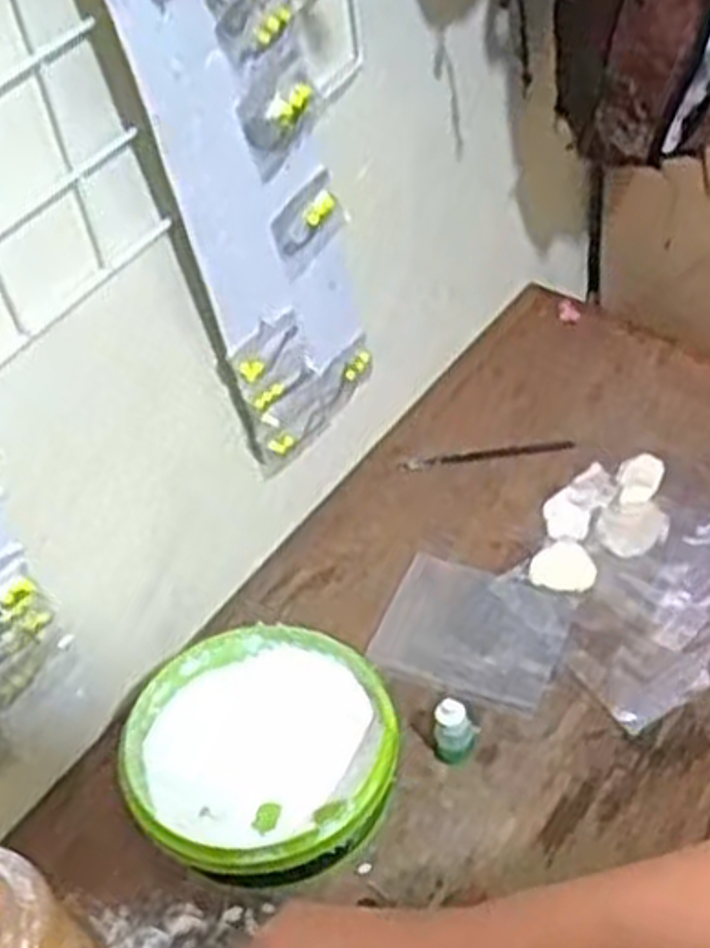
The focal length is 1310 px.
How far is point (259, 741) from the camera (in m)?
0.756
